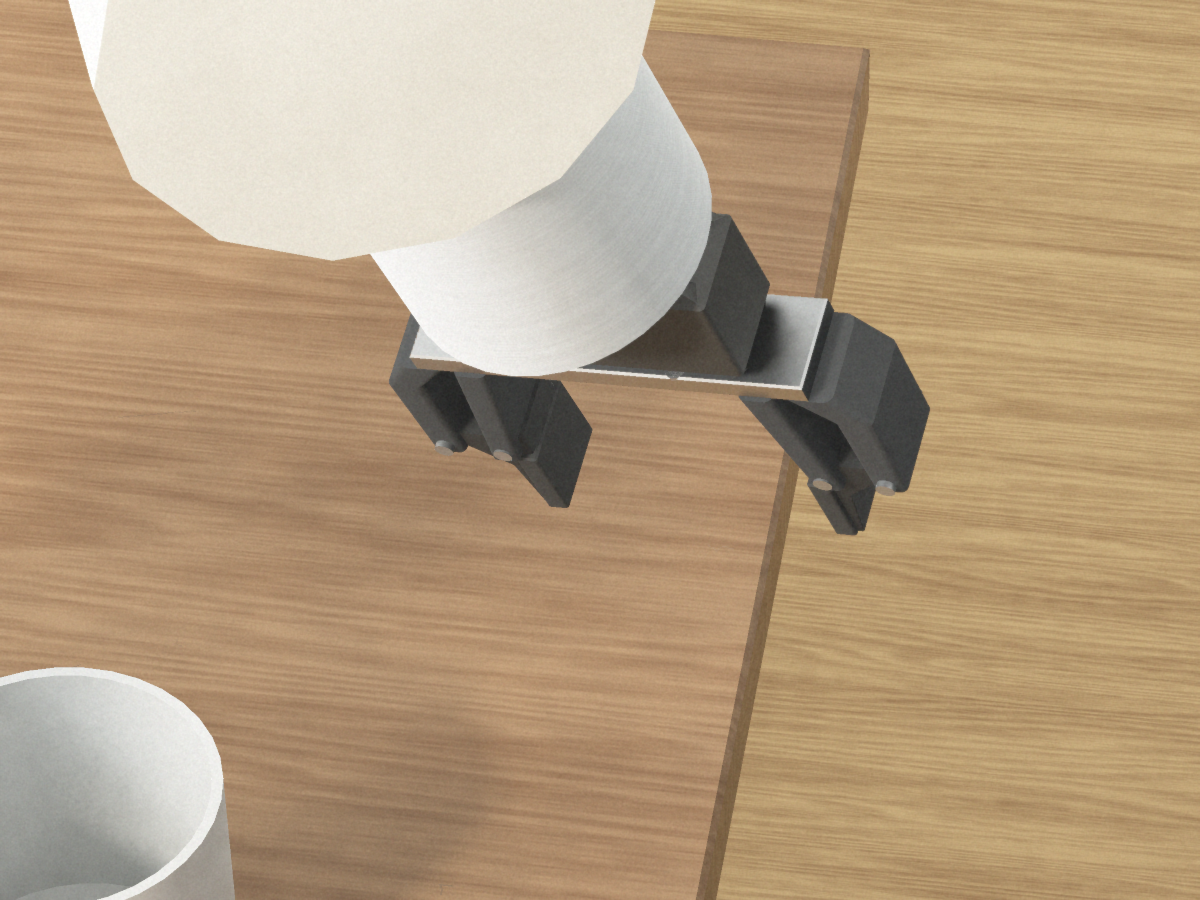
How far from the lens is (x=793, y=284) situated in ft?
5.420

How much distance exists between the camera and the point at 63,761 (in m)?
1.435

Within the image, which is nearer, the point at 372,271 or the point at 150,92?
the point at 150,92

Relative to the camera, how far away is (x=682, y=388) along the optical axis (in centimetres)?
115.0

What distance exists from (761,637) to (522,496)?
8.6 cm

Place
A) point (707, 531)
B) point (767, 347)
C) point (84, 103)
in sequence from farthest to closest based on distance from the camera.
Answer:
point (84, 103)
point (707, 531)
point (767, 347)

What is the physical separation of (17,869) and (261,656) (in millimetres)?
116

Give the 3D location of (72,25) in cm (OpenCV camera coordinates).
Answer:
(-17.6, -14.2, 175.2)

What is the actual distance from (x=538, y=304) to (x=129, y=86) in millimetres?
146

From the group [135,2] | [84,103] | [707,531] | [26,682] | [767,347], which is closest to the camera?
[135,2]

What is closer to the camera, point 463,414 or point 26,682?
point 463,414

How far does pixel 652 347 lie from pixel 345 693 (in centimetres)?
41.2

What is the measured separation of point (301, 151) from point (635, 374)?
18.2 cm

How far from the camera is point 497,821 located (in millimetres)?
1489

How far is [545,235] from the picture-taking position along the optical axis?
1.068m

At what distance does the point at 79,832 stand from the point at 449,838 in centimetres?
10.6

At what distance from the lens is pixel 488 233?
3.485 ft

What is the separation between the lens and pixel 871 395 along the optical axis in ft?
3.753

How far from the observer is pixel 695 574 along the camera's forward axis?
1559 millimetres

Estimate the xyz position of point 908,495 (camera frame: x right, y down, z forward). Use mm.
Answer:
(166, 25, 2834)

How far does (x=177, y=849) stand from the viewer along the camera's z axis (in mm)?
1446

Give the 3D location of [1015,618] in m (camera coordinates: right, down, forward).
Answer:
(0.219, 0.089, 2.765)

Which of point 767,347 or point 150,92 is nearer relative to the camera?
point 150,92
